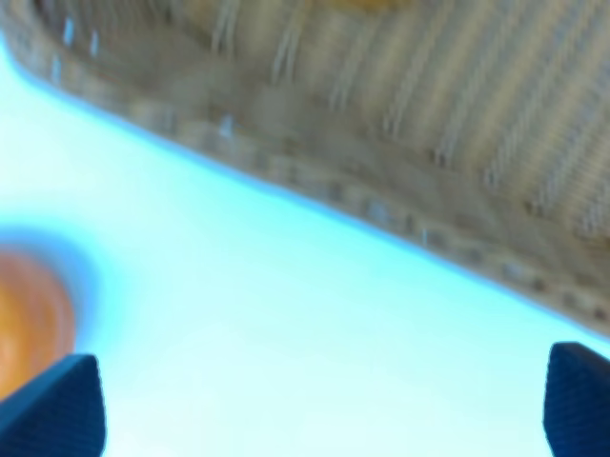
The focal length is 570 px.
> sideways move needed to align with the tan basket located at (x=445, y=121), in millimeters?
Right: 52 millimeters
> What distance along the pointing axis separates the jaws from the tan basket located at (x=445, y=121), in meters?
0.127 meters
